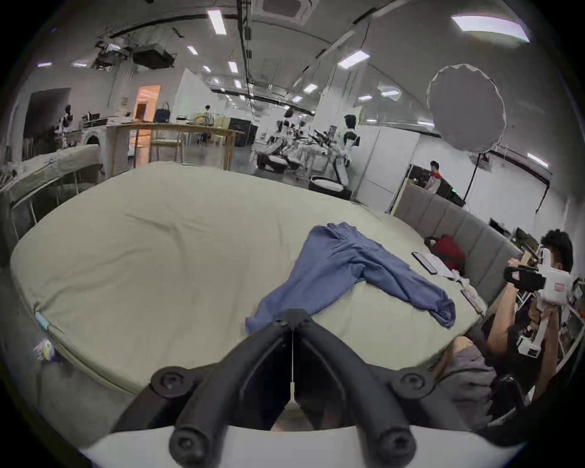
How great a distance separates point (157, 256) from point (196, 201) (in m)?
0.321

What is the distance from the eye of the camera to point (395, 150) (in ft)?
8.511

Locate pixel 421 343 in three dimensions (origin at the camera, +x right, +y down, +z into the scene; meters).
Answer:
(0.295, 0.249, 0.271)

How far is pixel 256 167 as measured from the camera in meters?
3.961

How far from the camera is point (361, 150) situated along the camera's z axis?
135.62 inches

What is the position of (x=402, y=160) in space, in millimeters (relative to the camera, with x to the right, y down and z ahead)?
(1933, -1305, 2484)

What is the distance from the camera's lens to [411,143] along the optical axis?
2.250 meters

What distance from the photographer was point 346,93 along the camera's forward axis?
4.534m

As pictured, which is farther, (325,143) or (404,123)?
(404,123)

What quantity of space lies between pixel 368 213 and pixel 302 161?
4206mm

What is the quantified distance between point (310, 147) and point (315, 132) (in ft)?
6.146

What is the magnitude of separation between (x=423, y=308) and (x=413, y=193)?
1180mm

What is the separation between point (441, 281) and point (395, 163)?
2815 millimetres

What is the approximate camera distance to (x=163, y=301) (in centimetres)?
21.6

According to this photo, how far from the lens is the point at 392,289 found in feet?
1.334

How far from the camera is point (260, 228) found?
20.48 inches

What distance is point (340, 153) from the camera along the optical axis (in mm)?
2358

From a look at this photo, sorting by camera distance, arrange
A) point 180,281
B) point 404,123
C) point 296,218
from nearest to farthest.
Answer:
point 180,281 → point 296,218 → point 404,123

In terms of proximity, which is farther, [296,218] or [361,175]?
[361,175]

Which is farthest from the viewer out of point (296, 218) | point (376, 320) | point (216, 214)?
point (296, 218)

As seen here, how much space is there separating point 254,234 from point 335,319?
0.311 m

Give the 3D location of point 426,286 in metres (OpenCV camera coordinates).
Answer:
(0.426, 0.166, 0.428)

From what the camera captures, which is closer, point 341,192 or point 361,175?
point 341,192
